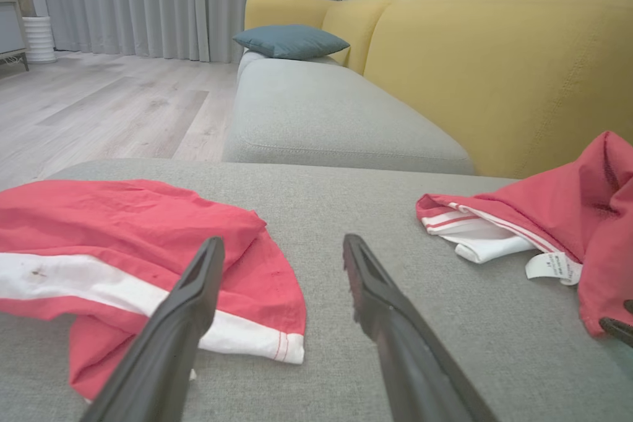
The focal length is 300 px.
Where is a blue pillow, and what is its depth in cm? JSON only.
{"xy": [291, 42], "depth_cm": 151.1}
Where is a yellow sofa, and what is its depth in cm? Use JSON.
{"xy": [504, 64], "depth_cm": 64.4}
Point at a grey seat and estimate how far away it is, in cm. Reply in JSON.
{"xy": [318, 112], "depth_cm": 71.0}
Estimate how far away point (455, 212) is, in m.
0.305
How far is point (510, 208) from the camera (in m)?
0.308
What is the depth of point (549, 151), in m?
0.587
